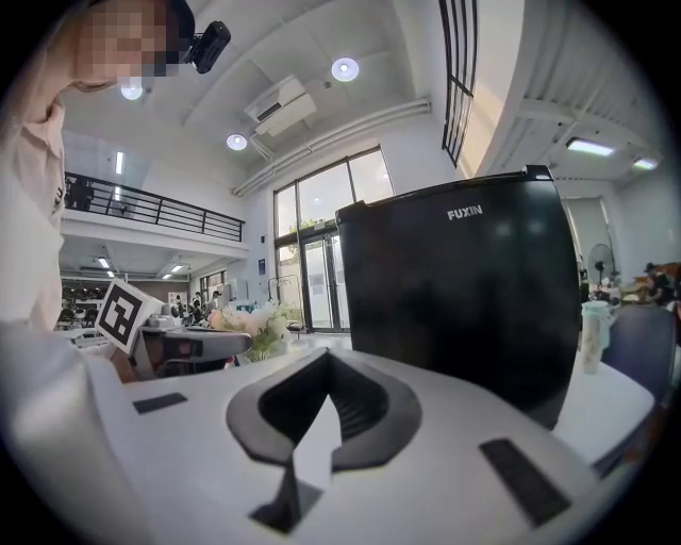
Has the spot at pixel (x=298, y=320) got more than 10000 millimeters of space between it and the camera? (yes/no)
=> no
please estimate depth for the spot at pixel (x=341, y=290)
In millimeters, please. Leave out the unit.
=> 3696
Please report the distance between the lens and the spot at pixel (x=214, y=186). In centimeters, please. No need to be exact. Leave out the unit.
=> 396
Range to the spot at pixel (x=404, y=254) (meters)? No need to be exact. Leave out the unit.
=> 0.22
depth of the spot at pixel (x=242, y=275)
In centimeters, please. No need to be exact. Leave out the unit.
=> 470
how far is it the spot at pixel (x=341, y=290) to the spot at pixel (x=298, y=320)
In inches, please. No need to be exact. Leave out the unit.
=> 57
